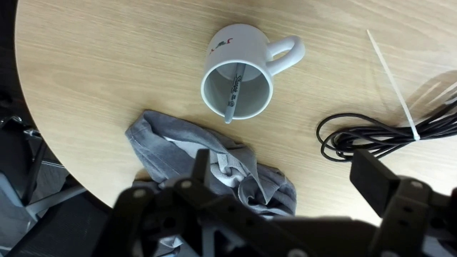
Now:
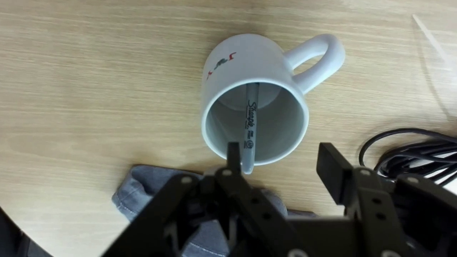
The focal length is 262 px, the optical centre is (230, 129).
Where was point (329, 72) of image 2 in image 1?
[291, 63]
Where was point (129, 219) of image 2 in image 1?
[136, 151]
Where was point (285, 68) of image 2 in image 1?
[264, 55]
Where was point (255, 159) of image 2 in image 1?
[234, 114]
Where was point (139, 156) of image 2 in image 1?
[151, 103]
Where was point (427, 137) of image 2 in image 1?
[370, 123]
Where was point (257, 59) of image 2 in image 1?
[245, 46]
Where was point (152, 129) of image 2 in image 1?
[164, 84]
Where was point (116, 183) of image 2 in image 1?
[130, 122]
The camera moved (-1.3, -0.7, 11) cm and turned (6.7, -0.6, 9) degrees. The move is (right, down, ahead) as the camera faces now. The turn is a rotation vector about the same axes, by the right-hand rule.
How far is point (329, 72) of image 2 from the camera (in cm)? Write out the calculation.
Same point in image 1: (291, 63)
Lens distortion: small
With the camera's turn undone = (291, 63) rotated by (-6.7, 0.6, -9) degrees = (284, 86)
Shift in x = 284 - 329 = -45 px
Pixels from centre = 284 - 230 = 54 px
Depth = (focal length * move right - pixels from centre * move ahead) / shift = (262 * (-1.3) - 54 * 11) / (-45) = (-340.6 - 594) / (-45) = -934.6 / (-45) = 20.8 cm
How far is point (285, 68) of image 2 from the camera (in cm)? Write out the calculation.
Same point in image 1: (264, 55)
Lens distortion: small
With the camera's turn undone = (264, 55) rotated by (-6.7, 0.6, -9) degrees = (257, 83)
Shift in x = 257 - 285 = -28 px
Pixels from centre = 257 - 230 = 27 px
Depth = (focal length * move right - pixels from centre * move ahead) / shift = (262 * (-1.3) - 27 * 11) / (-28) = (-340.6 - 297) / (-28) = -637.6 / (-28) = 22.8 cm
